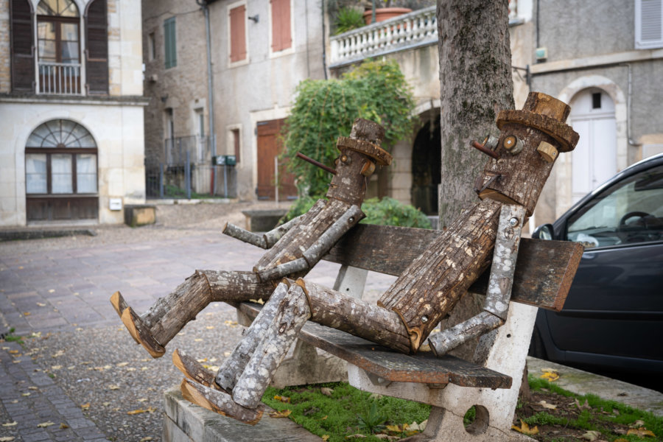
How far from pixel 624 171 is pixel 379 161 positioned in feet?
5.23

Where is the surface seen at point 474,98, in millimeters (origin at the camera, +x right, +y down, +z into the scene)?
(705, -604, 3379)

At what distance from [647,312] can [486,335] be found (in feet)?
5.01

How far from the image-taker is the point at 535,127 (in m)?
2.50

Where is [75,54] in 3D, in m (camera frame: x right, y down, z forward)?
(-6.62, -4.30, 17.75)

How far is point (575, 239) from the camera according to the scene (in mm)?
4359

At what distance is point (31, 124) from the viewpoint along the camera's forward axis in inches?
672

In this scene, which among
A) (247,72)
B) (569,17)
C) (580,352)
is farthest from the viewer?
(247,72)

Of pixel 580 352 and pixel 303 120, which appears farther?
pixel 303 120

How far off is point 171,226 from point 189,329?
35.3 ft

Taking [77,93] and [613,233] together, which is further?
[77,93]

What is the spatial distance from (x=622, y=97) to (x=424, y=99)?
427cm

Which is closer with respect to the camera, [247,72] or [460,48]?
[460,48]

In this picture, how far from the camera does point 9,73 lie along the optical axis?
16969 mm

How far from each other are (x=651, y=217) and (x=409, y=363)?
7.85 ft

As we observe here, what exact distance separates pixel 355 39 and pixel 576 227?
13.4 m

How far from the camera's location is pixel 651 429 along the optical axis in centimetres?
314

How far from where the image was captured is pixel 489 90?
337cm

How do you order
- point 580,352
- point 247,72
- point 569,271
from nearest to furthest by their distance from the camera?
point 569,271
point 580,352
point 247,72

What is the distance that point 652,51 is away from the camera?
11.7m

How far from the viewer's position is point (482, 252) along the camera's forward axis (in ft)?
8.39

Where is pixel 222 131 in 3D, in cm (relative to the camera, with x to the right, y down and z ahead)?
(-354, -290, 2223)

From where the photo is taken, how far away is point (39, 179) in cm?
1748
